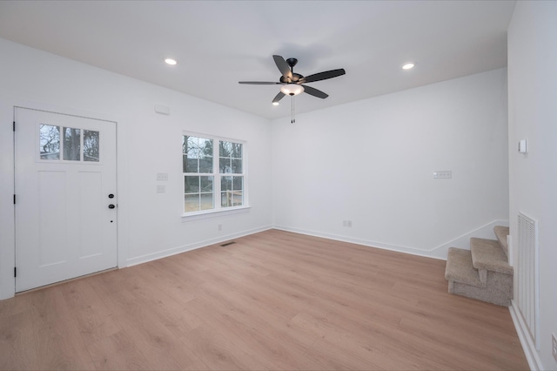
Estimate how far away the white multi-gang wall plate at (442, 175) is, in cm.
357.9
